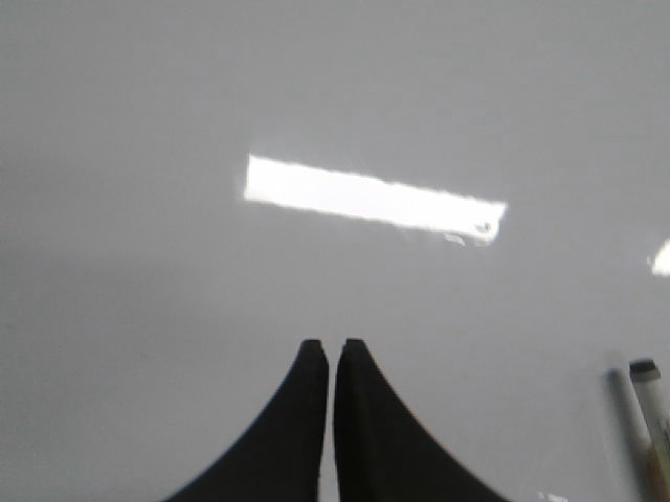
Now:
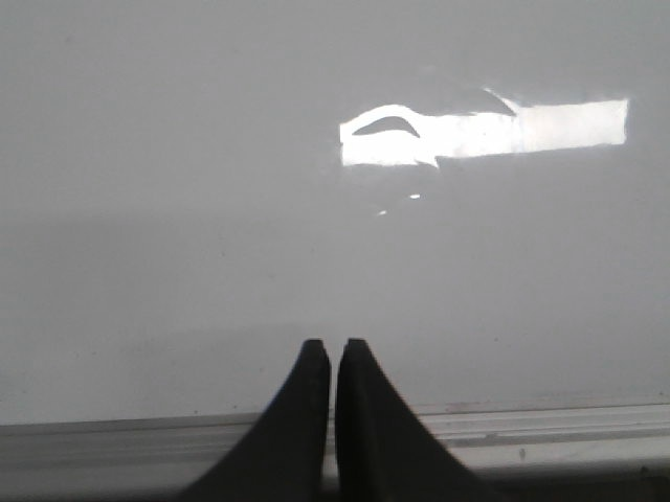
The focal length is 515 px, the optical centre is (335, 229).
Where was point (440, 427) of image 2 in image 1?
out of view
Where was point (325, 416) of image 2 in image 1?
on the gripper
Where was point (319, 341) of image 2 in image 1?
on the gripper
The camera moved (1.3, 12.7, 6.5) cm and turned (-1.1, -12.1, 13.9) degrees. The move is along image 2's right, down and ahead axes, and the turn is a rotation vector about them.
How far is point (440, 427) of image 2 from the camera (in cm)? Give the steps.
Same point in image 1: out of view, so can't triangulate
Estimated depth ≈ 15.8 cm
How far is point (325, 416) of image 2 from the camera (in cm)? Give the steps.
Same point in image 1: it moves with the camera, so can't triangulate
Estimated depth ≈ 8.5 cm
